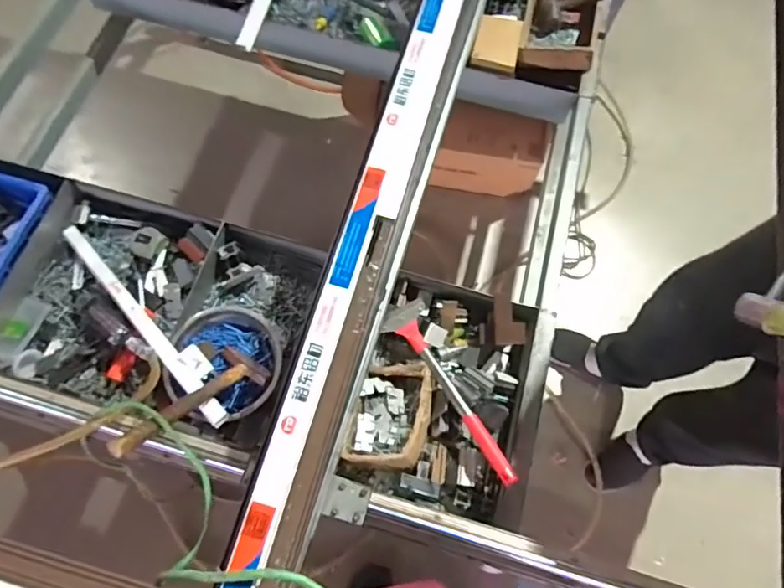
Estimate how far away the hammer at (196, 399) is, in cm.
82.1
